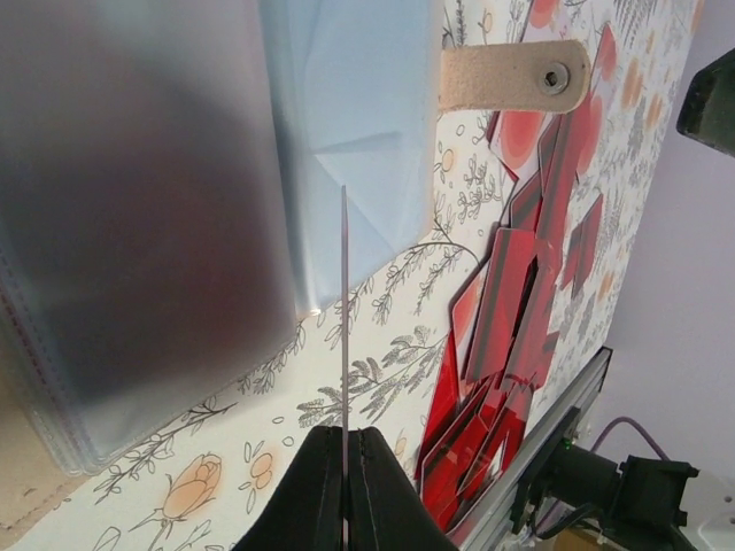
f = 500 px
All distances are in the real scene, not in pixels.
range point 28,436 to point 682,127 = 16 cm
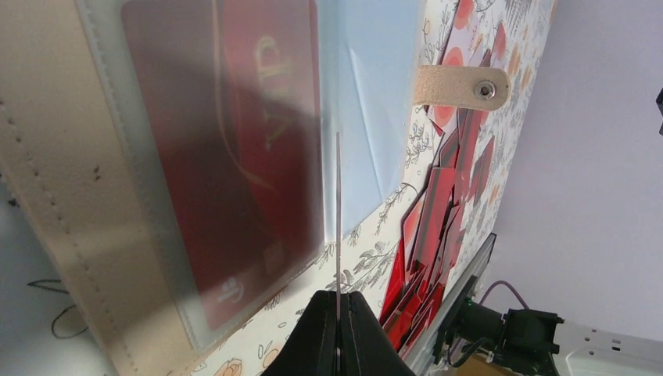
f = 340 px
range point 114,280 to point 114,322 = 1 cm
